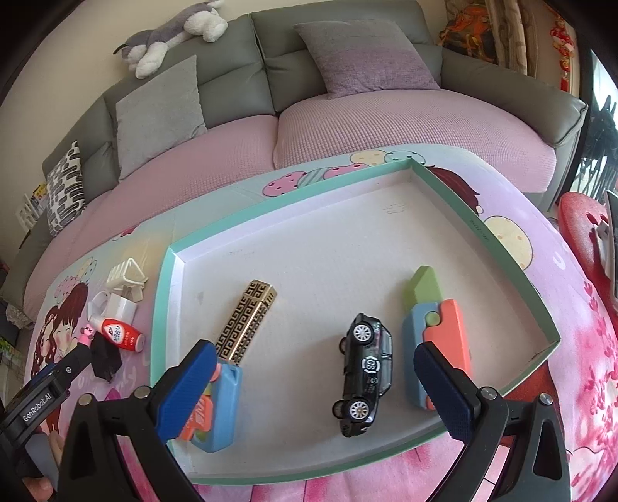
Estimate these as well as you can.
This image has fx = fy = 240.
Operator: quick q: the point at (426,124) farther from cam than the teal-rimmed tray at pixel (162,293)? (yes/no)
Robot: Yes.
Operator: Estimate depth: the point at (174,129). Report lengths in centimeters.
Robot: ~58.9 centimeters.
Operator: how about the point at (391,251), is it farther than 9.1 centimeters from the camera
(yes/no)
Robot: Yes.
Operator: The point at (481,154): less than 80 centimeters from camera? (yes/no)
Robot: Yes.
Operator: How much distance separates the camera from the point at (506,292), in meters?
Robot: ~0.142 meters.
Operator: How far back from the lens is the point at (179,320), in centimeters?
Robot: ~20.3 centimeters.
